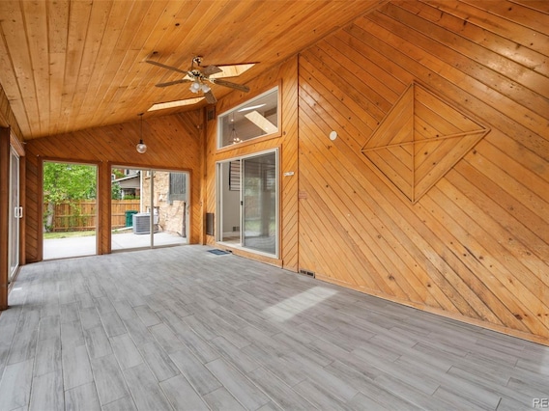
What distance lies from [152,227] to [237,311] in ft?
15.0

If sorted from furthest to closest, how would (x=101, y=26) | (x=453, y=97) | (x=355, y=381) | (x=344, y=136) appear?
(x=344, y=136) → (x=453, y=97) → (x=101, y=26) → (x=355, y=381)

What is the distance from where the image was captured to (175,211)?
816cm

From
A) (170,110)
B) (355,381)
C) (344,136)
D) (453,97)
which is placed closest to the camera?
(355,381)

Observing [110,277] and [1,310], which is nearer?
[1,310]

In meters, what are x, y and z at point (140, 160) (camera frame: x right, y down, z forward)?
(-3.30, -1.12, 6.49)

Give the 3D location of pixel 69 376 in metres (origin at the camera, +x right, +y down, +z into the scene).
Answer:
(-1.42, 1.19, 1.85)

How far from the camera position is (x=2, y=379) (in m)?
1.84

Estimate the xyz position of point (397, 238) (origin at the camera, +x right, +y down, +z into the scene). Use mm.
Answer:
(1560, 420, 3148)

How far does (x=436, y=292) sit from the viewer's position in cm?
282

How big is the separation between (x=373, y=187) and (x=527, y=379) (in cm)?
227

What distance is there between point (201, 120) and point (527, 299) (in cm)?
748

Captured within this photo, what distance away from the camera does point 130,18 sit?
7.18 feet

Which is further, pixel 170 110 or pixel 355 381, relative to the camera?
pixel 170 110

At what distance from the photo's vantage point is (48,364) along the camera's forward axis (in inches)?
78.7

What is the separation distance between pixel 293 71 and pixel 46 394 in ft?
16.2

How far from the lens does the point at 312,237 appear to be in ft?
13.8

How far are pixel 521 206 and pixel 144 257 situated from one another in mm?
6298

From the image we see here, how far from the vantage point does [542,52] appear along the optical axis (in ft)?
7.18

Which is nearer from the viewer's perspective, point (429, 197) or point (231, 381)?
point (231, 381)

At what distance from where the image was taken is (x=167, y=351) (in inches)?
83.8

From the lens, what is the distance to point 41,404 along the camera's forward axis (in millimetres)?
1593

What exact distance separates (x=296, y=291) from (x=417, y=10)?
381 cm
